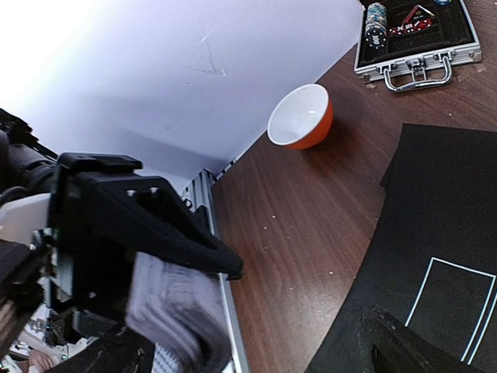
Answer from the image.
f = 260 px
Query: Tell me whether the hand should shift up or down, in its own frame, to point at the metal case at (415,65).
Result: Up
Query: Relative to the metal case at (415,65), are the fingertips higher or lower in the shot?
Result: Lower
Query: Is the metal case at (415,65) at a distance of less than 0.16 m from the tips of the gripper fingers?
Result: No
